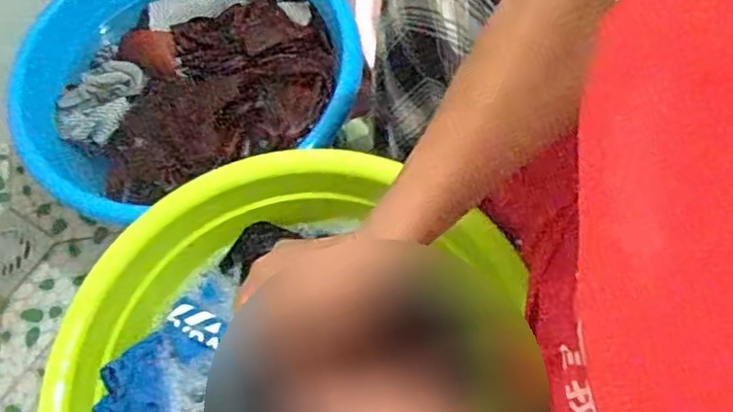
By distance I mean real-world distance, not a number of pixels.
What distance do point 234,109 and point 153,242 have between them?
0.30 meters

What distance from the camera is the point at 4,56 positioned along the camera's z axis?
3.128ft

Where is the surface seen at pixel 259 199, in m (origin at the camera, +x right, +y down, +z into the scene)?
(-0.098, -0.006, 0.584)

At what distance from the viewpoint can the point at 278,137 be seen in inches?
31.69

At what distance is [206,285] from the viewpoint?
60.9 centimetres

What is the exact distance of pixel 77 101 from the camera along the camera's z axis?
0.85 m

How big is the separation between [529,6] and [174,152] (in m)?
0.56

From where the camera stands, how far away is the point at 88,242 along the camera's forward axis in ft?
2.98

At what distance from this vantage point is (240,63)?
85.2 cm

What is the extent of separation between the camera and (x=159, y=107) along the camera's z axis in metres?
0.83

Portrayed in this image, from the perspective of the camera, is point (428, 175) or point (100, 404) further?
point (100, 404)

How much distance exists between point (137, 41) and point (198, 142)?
0.18 metres

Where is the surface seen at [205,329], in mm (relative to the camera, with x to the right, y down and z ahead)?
(-146, 112, 583)

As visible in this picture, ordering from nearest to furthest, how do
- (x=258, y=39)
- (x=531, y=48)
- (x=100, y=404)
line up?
(x=531, y=48) → (x=100, y=404) → (x=258, y=39)

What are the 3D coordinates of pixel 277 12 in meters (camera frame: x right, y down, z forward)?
(-0.121, -0.264, 0.874)

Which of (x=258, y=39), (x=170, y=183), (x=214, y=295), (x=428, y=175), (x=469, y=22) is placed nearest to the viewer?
(x=428, y=175)

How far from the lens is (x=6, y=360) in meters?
0.83

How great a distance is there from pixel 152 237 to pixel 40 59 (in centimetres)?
42.5

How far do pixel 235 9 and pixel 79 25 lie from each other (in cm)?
20.4

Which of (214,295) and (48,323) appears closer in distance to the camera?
(214,295)

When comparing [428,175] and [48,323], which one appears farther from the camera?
[48,323]

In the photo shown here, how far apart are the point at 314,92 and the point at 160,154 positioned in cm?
20.6

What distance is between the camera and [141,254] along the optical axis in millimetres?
551
